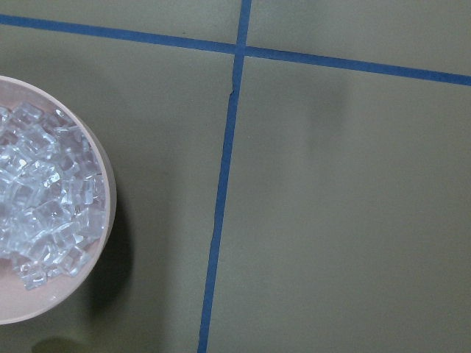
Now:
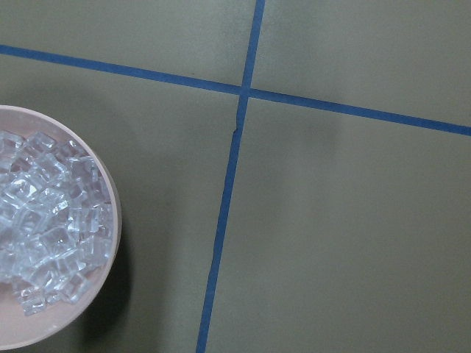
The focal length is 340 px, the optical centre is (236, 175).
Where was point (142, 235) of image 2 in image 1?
[140, 206]
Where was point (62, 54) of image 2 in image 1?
[44, 18]
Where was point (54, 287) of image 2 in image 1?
[53, 261]
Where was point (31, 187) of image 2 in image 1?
[20, 160]
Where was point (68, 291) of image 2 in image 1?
[68, 264]
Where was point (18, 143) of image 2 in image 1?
[5, 116]
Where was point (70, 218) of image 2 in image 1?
[63, 191]
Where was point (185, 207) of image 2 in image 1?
[183, 176]
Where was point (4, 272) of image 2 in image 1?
[1, 248]
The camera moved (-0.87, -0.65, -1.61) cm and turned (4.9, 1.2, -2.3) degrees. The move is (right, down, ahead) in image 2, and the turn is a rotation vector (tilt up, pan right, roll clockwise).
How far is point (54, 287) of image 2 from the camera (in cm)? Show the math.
In image 1: (53, 261)
Lens distortion: small
Corrected for the turn = (53, 261) rotated by (-4.9, -1.2, 2.3) degrees = (35, 286)
Shift in x = 35 − 54 = -19 px
Pixels from centre = 35 − 236 = -201 px
Depth = (focal length × move right − pixels from centre × move ahead) ÷ shift = (340 × (-0.87) − (-201) × (-1.61)) ÷ (-19) = (-295.8 − 323.61) ÷ (-19) = -619.41 ÷ (-19) = 32.6 cm
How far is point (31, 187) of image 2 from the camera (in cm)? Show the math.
In image 1: (20, 160)
Lens distortion: small
Corrected for the turn = (20, 160) rotated by (-4.9, -1.2, 2.3) degrees = (10, 180)
Shift in x = 10 − 31 = -21 px
Pixels from centre = 10 − 236 = -226 px
Depth = (focal length × move right − pixels from centre × move ahead) ÷ shift = (340 × (-0.87) − (-226) × (-1.61)) ÷ (-21) = (-295.8 − 363.86) ÷ (-21) = -659.66 ÷ (-21) = 31.4 cm
